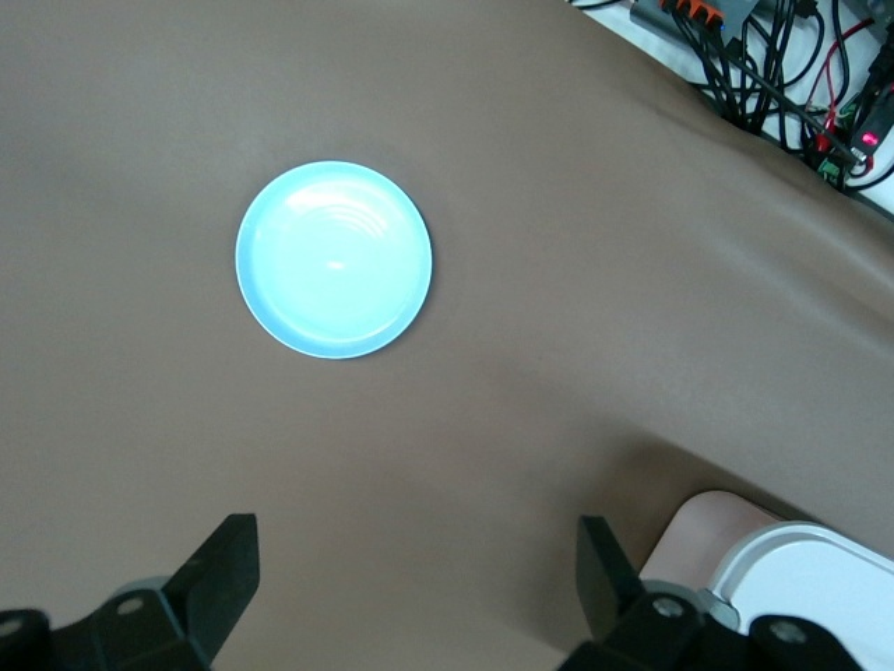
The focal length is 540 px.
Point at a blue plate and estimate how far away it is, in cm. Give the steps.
Location: (333, 257)
Edge pixels: (235, 260), (432, 260)
Size in the image = 432 - 235 = 197 px
Real size: about 18.7 cm
Distance = focal length * real size / size in the image = 540 * 18.7 / 197 = 51.3 cm
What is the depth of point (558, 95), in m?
0.519
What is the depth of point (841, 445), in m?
0.568
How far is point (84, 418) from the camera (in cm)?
54.4
